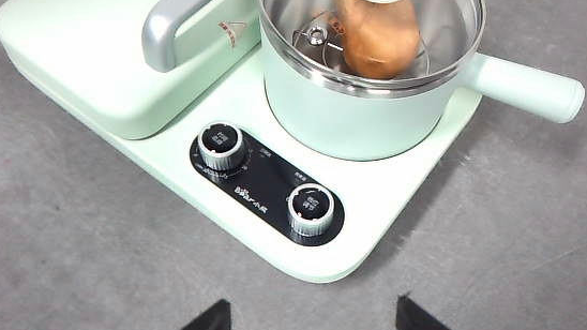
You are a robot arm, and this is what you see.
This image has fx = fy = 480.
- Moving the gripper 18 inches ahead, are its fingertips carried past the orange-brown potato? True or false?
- True.
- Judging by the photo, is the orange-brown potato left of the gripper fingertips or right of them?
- Right.
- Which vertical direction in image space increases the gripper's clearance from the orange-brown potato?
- Down.
